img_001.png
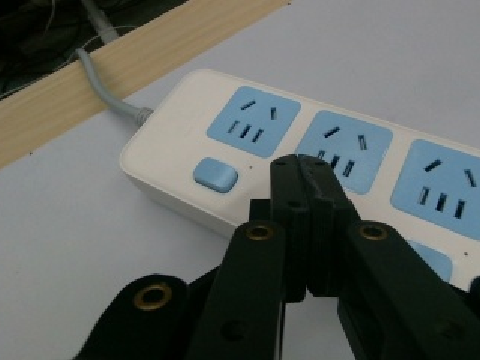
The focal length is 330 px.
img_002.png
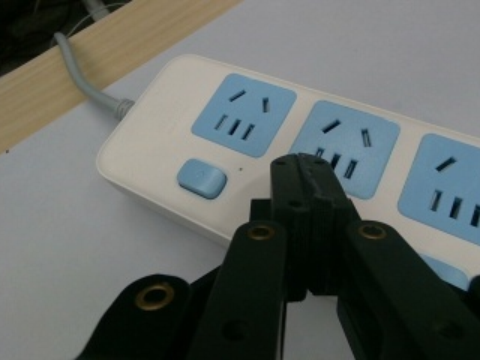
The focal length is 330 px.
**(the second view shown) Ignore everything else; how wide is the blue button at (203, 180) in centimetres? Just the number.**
1.2

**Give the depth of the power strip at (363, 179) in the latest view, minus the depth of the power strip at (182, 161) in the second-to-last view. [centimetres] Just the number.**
-2.9

